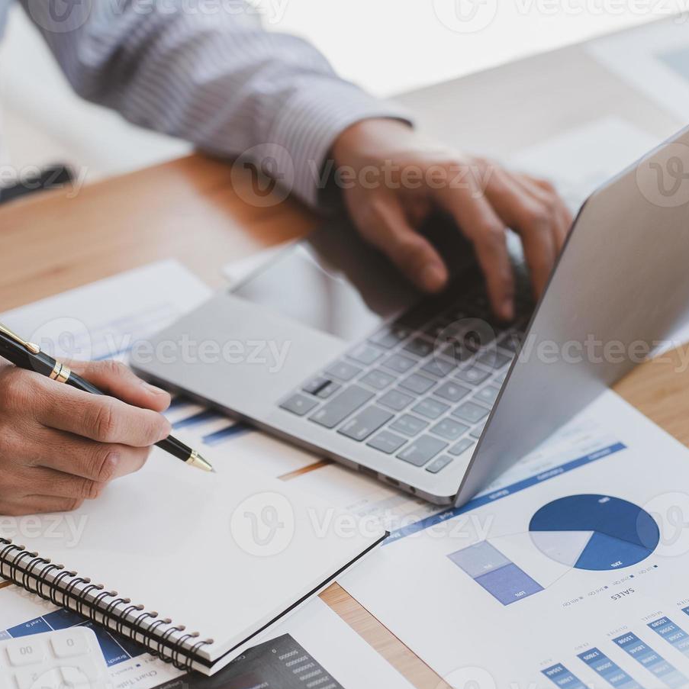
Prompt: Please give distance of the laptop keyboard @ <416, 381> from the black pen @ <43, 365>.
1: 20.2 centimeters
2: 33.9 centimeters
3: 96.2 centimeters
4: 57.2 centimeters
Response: 1: 20.2 centimeters

